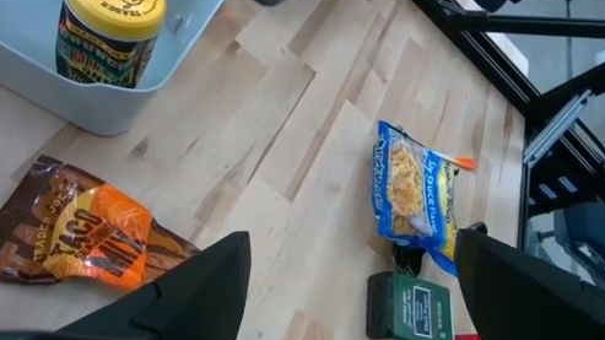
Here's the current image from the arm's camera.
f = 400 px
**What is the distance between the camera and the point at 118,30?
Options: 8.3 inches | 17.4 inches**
8.3 inches

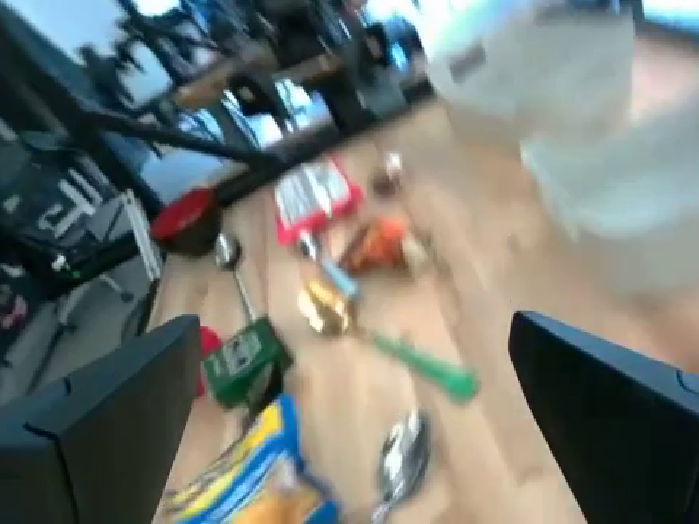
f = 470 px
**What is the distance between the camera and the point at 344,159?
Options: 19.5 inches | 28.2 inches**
28.2 inches

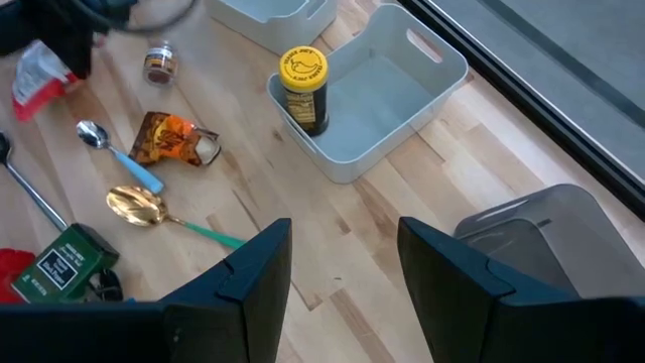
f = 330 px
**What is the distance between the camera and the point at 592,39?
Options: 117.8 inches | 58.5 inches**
58.5 inches

